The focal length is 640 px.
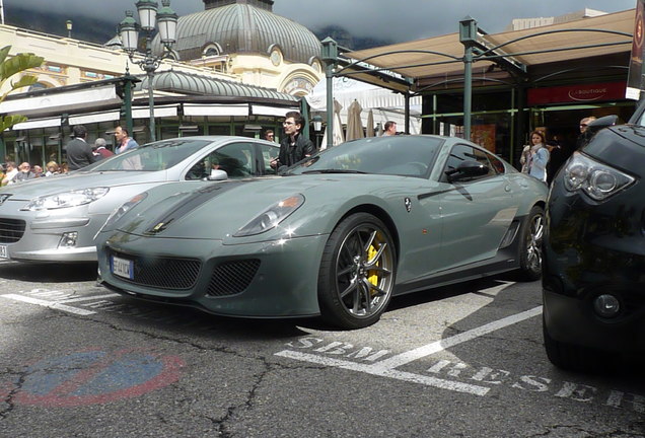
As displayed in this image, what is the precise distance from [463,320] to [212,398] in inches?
71.8

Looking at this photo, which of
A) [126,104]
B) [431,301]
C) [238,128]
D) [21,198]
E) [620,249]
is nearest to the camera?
[620,249]

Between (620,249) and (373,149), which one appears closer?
(620,249)

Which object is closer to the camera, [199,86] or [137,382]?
[137,382]

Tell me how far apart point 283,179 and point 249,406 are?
185 centimetres

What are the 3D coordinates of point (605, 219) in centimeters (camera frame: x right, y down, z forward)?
(102, 0, 228)

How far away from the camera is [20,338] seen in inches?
135

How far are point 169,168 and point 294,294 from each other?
308 centimetres

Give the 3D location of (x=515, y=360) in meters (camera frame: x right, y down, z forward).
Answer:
(0.92, 0.67, 3.02)

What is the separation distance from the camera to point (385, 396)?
2.51 metres

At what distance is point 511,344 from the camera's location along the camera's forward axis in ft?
10.8

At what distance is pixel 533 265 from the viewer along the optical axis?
5.11 meters

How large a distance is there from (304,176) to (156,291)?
4.13 feet

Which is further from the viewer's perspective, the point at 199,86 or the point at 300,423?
the point at 199,86

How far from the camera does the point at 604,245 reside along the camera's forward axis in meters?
2.26

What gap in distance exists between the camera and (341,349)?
3.16 m

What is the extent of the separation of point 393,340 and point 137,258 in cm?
148

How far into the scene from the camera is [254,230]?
329 cm

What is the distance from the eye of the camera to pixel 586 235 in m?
2.32

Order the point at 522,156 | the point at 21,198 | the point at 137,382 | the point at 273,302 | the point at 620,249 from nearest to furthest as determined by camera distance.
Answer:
the point at 620,249, the point at 137,382, the point at 273,302, the point at 21,198, the point at 522,156

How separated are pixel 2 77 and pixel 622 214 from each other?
25.6ft

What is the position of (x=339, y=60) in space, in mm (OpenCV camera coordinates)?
(276, -2618, 10492)

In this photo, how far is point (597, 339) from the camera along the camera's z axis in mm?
2312
